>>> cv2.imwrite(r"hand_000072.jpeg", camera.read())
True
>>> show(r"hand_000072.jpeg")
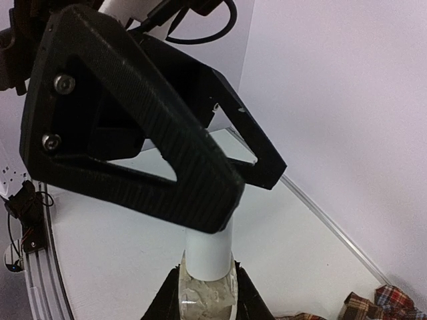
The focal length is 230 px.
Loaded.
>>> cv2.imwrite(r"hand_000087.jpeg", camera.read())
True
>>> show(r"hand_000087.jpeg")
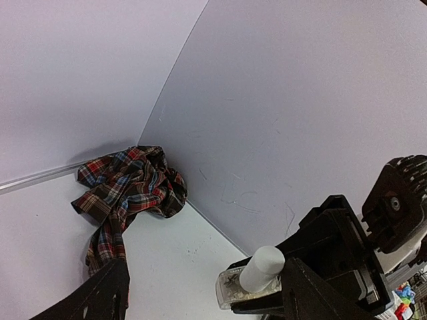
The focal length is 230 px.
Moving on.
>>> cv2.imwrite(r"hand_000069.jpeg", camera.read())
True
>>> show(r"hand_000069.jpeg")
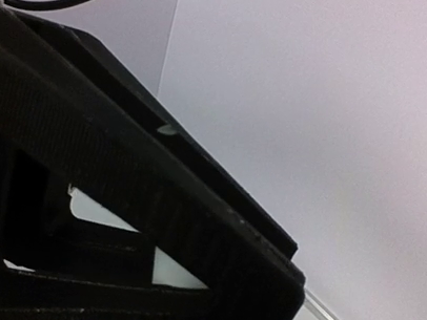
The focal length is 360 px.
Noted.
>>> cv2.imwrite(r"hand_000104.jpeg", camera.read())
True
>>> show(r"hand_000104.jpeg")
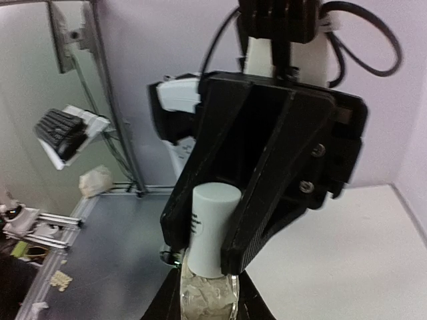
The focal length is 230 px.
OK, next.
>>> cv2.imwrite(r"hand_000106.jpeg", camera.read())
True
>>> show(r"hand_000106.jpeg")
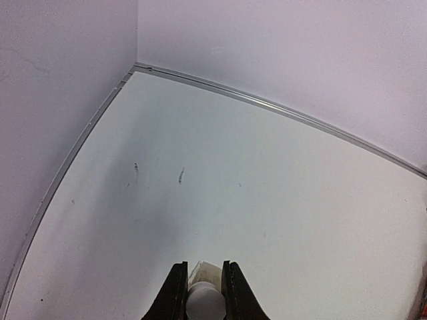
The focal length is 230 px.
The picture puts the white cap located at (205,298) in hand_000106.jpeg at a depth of 0.06 metres.
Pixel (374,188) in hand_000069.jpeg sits 0.57 metres from the camera.
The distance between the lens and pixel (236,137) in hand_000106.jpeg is 0.36 metres.
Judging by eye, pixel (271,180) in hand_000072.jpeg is 0.12 metres from the camera.
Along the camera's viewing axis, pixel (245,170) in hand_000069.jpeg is 0.76 metres out.
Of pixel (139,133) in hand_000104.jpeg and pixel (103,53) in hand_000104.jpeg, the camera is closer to pixel (103,53) in hand_000104.jpeg.
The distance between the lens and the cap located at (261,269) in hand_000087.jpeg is 0.09 metres.
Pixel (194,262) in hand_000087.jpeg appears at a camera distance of 0.60 metres.
